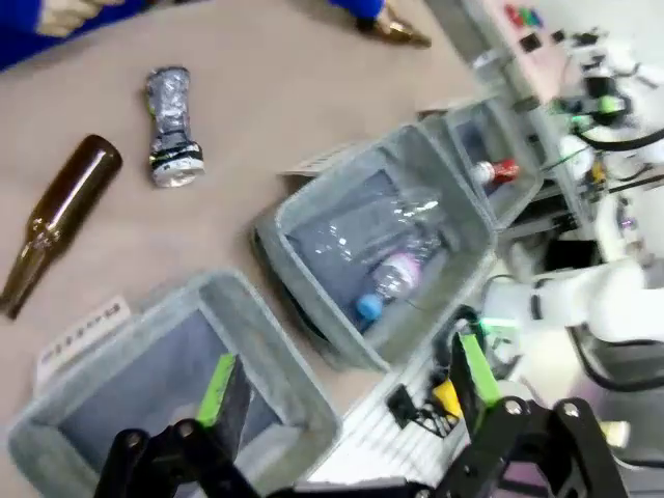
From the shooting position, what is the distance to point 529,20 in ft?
5.274

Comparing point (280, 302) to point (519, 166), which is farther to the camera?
point (519, 166)

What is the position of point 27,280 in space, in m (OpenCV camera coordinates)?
(-0.276, 0.024, 0.261)

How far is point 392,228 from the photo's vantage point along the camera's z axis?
0.557 m

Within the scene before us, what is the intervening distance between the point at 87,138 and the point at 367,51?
50.1 centimetres

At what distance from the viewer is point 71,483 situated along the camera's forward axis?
0.819 feet

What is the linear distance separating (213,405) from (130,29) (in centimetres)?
48.0

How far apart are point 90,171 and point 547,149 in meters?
1.783

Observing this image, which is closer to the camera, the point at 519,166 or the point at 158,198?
the point at 158,198

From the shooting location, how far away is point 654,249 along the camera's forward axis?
231.7 cm

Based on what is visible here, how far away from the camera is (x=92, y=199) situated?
307 millimetres

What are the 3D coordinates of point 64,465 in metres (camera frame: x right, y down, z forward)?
(-0.262, 0.206, 0.258)

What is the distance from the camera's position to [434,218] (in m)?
0.574

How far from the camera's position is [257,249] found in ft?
1.416

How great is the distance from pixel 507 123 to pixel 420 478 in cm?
79.6

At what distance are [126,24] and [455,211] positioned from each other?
540 millimetres

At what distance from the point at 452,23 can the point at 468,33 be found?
8.41 inches

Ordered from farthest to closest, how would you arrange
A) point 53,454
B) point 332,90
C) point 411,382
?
point 411,382 → point 332,90 → point 53,454

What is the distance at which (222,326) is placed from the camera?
1.278 feet

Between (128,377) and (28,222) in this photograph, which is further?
(128,377)

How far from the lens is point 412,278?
488 mm

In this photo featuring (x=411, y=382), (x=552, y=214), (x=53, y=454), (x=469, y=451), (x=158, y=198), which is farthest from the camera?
(x=552, y=214)

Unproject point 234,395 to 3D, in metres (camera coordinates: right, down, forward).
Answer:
(-0.036, 0.052, 0.129)
